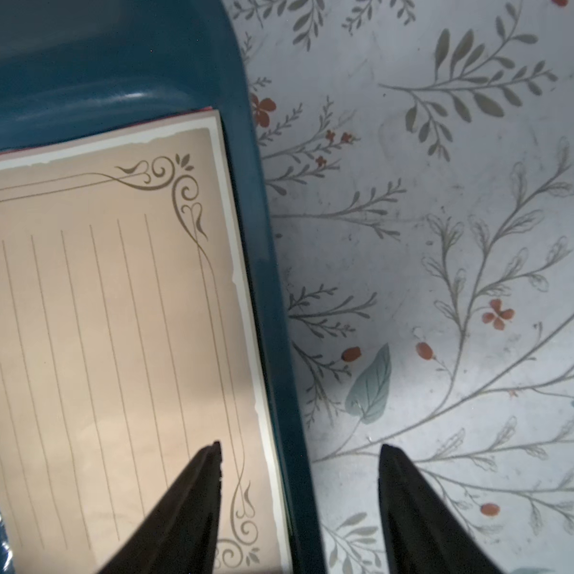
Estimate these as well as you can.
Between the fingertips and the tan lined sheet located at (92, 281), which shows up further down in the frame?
The fingertips are further down in the frame.
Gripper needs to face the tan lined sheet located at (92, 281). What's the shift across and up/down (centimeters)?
Shift 8.7 centimetres left and 2.9 centimetres up.
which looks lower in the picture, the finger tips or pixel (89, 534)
Pixel (89, 534) is lower in the picture.
